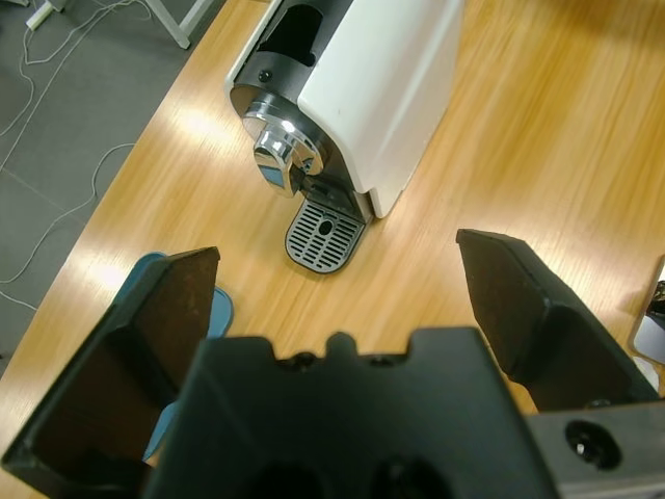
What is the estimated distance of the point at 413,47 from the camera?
0.22 meters

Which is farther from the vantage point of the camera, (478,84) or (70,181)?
(70,181)

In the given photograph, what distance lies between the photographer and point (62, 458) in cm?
5.5

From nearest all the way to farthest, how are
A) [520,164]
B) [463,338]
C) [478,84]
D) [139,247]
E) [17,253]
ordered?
[463,338] → [520,164] → [478,84] → [139,247] → [17,253]

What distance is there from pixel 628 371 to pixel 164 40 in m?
2.24

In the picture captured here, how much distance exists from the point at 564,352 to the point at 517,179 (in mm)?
338

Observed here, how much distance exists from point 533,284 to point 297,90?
16.3 centimetres

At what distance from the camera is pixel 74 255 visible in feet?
1.54

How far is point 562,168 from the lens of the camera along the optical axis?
1.123 feet

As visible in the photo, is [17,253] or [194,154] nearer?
[194,154]

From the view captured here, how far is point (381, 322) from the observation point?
1.154ft

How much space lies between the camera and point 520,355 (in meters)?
0.08

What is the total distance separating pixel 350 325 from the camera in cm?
35.9

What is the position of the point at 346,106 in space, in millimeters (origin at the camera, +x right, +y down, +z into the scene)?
(4, -100, 190)

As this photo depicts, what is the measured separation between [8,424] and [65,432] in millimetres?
612

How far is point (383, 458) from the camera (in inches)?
1.59

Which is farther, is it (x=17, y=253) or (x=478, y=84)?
(x=17, y=253)

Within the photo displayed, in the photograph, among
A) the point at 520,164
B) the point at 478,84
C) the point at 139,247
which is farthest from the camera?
the point at 139,247

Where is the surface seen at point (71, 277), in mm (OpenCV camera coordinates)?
(-406, 11, 462)

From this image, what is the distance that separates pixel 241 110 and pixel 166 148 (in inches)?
13.08

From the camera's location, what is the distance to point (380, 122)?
227 mm

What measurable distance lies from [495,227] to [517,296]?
0.971 feet

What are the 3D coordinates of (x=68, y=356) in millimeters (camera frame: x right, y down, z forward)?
(-387, 123, 434)
